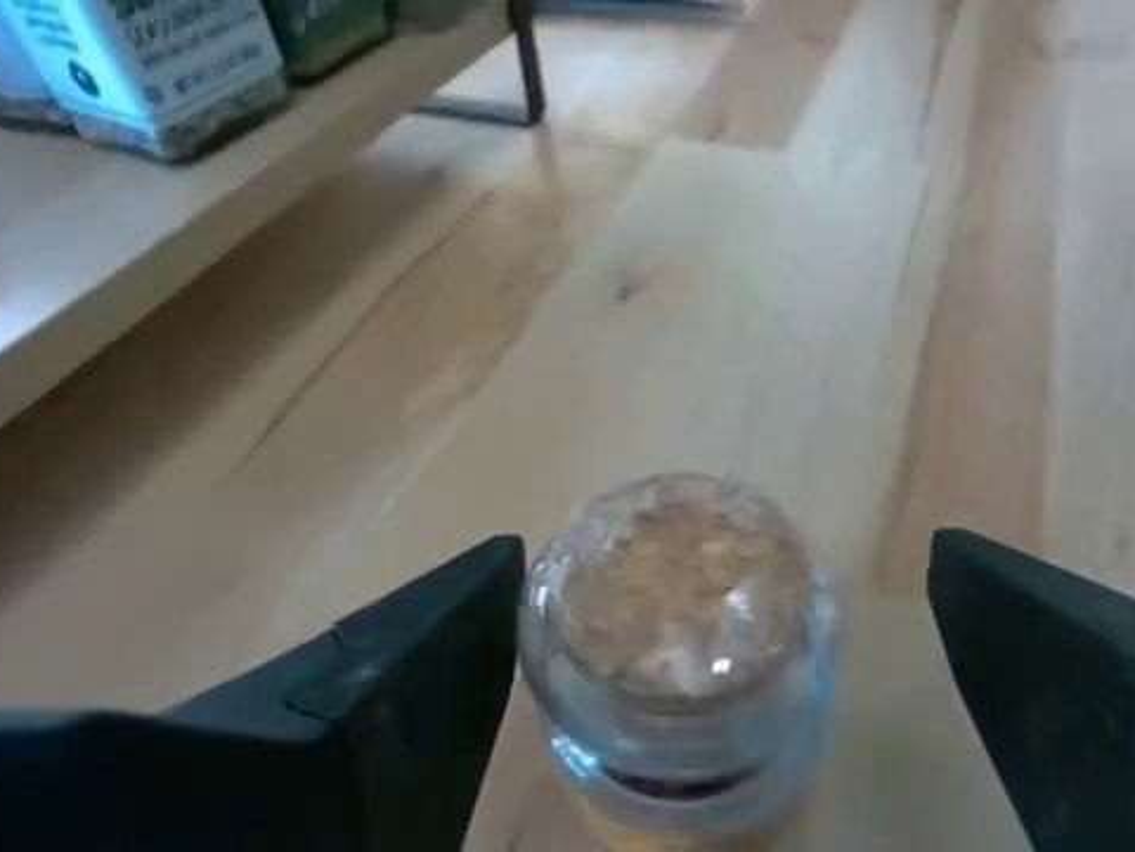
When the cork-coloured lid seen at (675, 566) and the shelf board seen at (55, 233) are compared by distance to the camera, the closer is the cork-coloured lid.
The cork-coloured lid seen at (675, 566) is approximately three centimetres in width.
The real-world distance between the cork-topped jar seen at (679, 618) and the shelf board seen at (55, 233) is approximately seventeen centimetres.
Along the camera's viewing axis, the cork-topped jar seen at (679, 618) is nine centimetres out.
